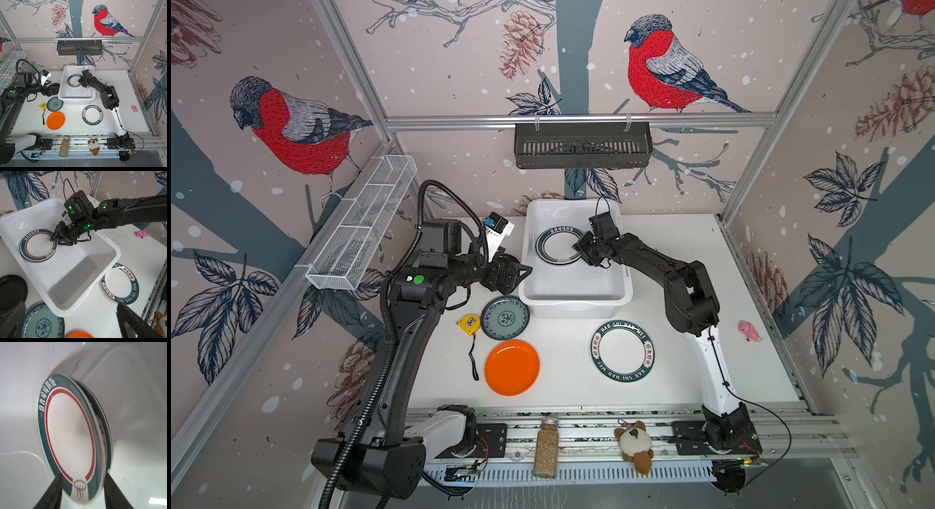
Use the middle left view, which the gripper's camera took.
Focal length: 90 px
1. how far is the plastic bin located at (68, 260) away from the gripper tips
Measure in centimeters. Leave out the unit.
38.1
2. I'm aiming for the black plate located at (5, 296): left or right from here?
left
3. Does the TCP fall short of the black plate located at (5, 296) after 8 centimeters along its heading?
Yep.
